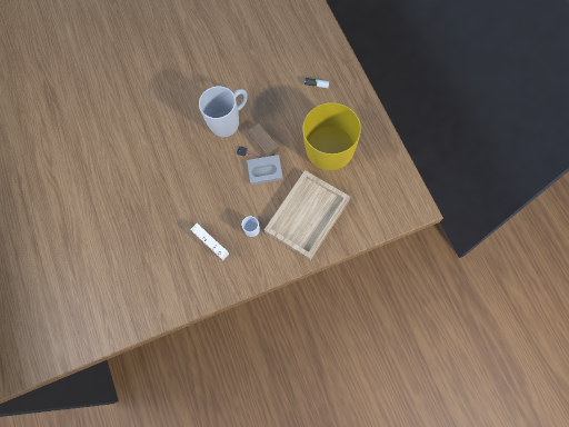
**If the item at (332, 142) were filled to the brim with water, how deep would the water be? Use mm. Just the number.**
80

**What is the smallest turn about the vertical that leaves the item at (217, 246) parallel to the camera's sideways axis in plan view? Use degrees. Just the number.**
43

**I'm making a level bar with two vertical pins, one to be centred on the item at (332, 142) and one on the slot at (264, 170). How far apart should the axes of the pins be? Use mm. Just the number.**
139

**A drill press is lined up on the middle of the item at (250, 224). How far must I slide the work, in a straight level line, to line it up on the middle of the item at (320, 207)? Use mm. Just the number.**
108

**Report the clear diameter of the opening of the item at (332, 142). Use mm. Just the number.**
102

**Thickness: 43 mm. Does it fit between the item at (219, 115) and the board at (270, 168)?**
yes

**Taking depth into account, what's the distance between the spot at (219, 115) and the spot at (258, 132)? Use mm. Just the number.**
98

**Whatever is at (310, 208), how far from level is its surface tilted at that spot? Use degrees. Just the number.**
0

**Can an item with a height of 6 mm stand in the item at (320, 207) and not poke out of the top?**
yes

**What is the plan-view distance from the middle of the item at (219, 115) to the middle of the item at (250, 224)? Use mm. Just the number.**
233

